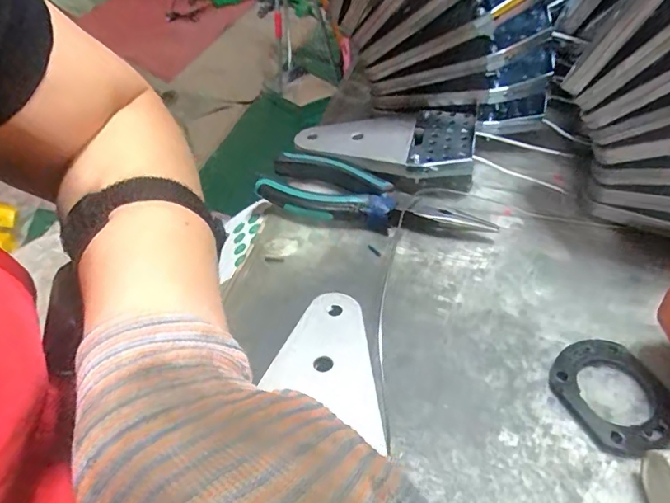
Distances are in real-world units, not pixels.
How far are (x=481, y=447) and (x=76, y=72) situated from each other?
276mm

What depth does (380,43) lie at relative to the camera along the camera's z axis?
1.195 feet

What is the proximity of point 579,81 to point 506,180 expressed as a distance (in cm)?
8.2

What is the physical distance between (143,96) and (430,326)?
0.223 meters

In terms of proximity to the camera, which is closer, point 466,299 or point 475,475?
point 475,475

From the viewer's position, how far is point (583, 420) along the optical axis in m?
0.235

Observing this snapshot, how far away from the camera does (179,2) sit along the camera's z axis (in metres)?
2.416

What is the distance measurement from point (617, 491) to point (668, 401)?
5.7cm

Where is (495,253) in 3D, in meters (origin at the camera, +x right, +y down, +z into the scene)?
(0.104, 0.001, 0.314)

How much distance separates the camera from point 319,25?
2.145 meters

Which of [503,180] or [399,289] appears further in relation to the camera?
[503,180]

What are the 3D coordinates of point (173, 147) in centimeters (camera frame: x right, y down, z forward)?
(-9.8, -6.4, 30.0)

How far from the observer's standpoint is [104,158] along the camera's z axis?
0.865ft

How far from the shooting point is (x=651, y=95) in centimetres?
27.1

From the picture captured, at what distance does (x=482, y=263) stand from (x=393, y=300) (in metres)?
0.066

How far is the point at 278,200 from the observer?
0.332m

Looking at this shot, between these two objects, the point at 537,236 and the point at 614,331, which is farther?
the point at 537,236

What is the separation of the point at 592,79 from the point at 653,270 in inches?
4.86

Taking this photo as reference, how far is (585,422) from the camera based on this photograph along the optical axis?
9.23 inches

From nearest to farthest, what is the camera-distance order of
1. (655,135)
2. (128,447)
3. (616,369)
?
(128,447)
(616,369)
(655,135)

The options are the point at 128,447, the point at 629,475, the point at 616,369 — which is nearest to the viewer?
the point at 128,447

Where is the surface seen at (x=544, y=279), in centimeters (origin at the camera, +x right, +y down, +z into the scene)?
(12.8, 1.7, 29.7)

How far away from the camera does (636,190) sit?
0.306 metres
